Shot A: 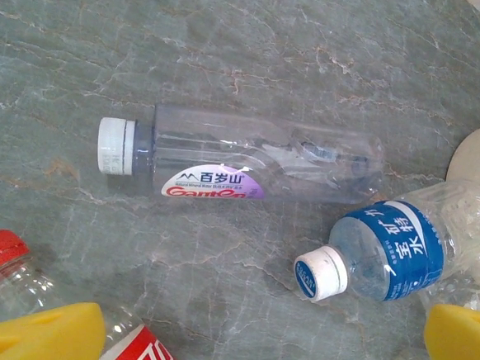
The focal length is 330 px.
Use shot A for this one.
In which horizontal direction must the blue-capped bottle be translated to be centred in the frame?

Left

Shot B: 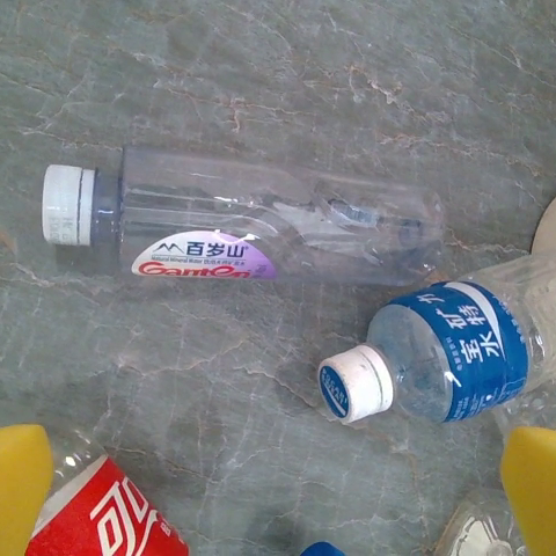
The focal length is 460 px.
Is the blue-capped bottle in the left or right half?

Right

